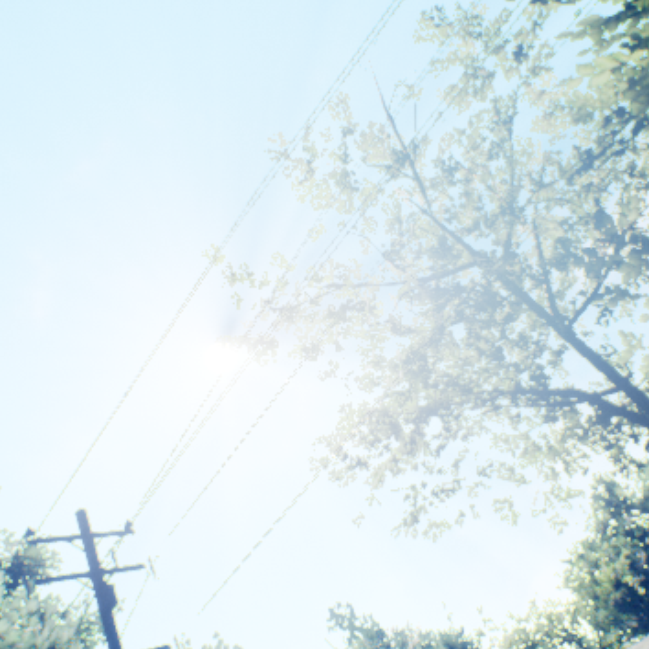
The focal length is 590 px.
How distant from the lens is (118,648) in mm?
10244

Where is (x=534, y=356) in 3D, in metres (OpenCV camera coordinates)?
(8.71, 1.25, 23.88)

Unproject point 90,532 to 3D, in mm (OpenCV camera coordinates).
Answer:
(-4525, 4023, 11836)

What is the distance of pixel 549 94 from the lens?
20.6 meters

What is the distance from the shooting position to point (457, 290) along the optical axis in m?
19.6

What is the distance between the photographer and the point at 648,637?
30.0m

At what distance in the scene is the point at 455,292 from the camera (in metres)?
19.5

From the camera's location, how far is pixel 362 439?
26301mm

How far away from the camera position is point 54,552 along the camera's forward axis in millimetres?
28927

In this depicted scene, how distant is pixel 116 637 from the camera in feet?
34.0

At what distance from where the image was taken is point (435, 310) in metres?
19.3
